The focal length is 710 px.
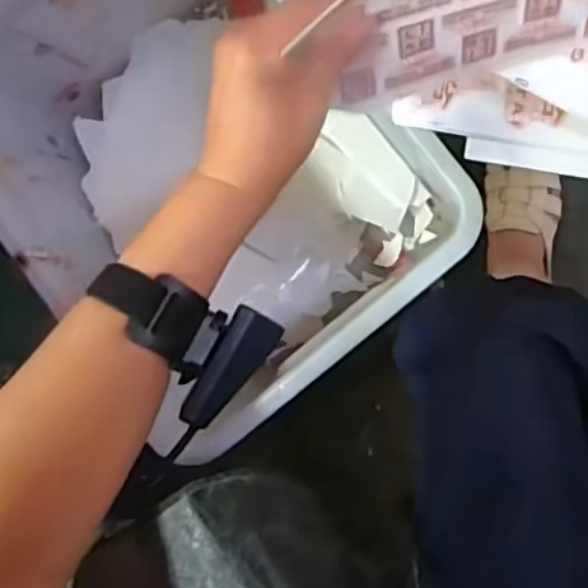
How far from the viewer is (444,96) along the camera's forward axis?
1.674 ft

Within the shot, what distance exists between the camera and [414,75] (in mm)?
432

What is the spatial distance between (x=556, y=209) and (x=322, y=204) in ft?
1.032

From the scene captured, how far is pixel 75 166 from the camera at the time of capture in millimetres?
1025

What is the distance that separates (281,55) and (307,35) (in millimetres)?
18

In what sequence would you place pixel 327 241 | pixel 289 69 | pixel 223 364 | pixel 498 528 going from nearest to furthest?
pixel 289 69 < pixel 223 364 < pixel 498 528 < pixel 327 241

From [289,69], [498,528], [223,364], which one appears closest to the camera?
[289,69]

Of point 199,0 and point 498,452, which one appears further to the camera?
point 199,0

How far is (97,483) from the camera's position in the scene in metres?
0.354

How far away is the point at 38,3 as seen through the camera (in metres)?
0.861

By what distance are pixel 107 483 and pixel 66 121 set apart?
817 mm

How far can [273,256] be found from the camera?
3.224 feet

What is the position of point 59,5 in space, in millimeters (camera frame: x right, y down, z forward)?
(-286, -354, 877)

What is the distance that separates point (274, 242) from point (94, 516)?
64.7 cm

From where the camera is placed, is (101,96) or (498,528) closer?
(498,528)

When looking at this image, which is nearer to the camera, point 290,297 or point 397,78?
point 397,78

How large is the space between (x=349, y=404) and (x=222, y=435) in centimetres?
28.8

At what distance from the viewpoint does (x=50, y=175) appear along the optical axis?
972 mm

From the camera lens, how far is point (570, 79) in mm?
461

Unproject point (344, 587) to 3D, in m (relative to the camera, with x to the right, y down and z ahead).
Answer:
(0.037, 0.203, 0.520)

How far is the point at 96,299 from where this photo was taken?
371 millimetres

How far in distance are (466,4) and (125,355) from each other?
0.892 ft

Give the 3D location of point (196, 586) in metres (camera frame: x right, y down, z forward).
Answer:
(-0.077, 0.237, 0.621)
